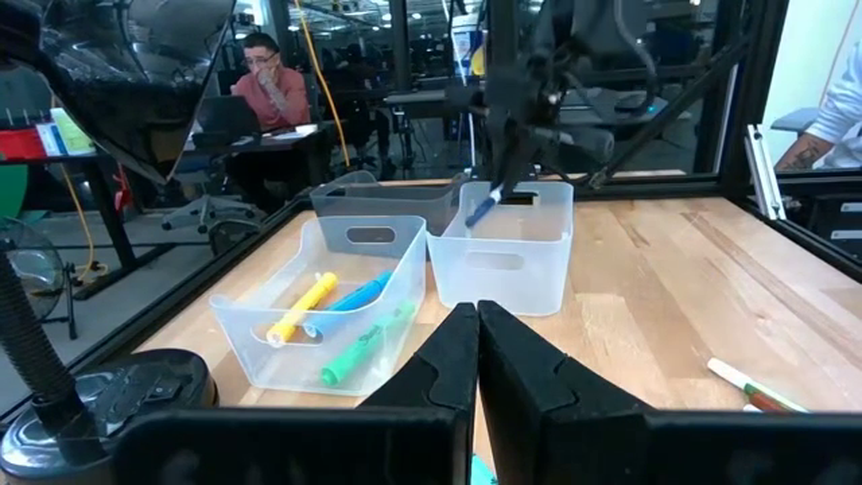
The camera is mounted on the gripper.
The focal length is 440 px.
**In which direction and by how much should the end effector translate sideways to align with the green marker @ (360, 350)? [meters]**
Left 0.066 m.

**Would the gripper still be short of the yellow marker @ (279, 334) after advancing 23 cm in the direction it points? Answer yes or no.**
No.

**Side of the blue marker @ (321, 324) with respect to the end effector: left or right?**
Left.

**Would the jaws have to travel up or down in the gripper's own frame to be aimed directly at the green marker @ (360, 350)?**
Down.

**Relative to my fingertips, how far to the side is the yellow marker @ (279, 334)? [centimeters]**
Left 12.5 cm.

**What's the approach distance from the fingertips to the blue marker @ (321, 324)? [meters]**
Roughly 0.176 m.

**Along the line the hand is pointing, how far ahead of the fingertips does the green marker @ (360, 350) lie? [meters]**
Roughly 0.181 m.

